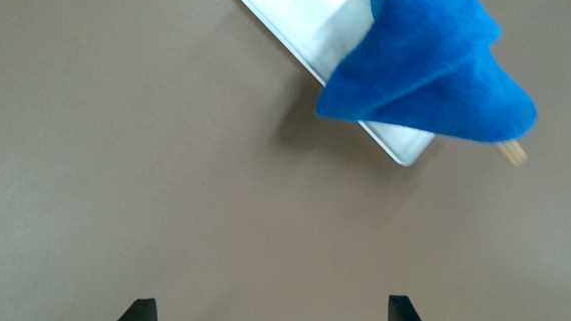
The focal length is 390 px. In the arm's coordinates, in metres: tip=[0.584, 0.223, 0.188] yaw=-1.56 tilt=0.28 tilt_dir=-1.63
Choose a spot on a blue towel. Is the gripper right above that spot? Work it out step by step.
Blue towel: at (422, 71)
Spot straight below the gripper: (227, 205)
Offset right in the image ~ 0.110 m
Offset up in the image ~ 0.105 m
Image right, in the arm's axes = (cos(yaw), sin(yaw)) = (cos(-1.56), sin(-1.56)) = (0.011, -1.000)
Image up, in the arm's axes = (-sin(yaw), cos(yaw)) = (1.000, 0.011)
Move = offset right * image right + offset up * image up = 0.110 * (0.011, -1.000) + 0.105 * (1.000, 0.011) = (0.106, -0.109) m
New position = tip + move = (0.584, 0.223) + (0.106, -0.109) = (0.690, 0.114) m
Distance to move = sqrt(0.106**2 + (-0.109)**2) = 0.152 m
Lined up (within 0.02 m)? 0.152 >= 0.02, so no
